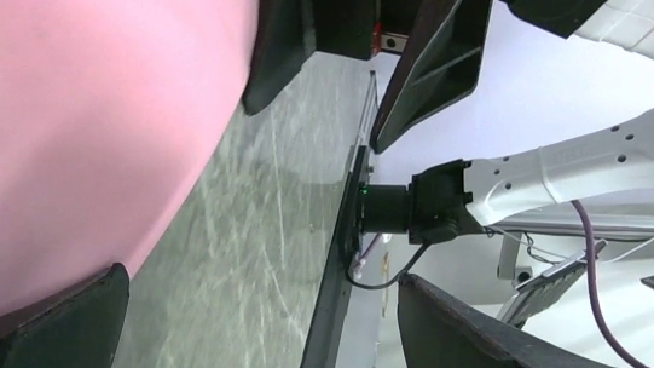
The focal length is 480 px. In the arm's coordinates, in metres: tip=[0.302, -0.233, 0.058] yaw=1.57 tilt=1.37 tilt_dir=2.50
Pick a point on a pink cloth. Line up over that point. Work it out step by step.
Pink cloth: at (71, 63)
Spot straight below the gripper: (126, 274)
Offset right in the image ~ -0.032 m
Offset up in the image ~ 0.063 m
Image right, in the arm's axes = (cos(yaw), sin(yaw)) = (cos(1.57), sin(1.57)) = (0.001, 1.000)
Image up, in the arm's axes = (-sin(yaw), cos(yaw)) = (-1.000, 0.001)
Move = offset right * image right + offset up * image up = -0.032 * (0.001, 1.000) + 0.063 * (-1.000, 0.001) = (-0.063, -0.032) m
New position = tip + move = (0.302, -0.233) + (-0.063, -0.032) = (0.239, -0.265) m
Distance to move = sqrt((-0.063)**2 + (-0.032)**2) = 0.071 m
Lined up already (within 0.02 m)? 0.071 >= 0.02, so no
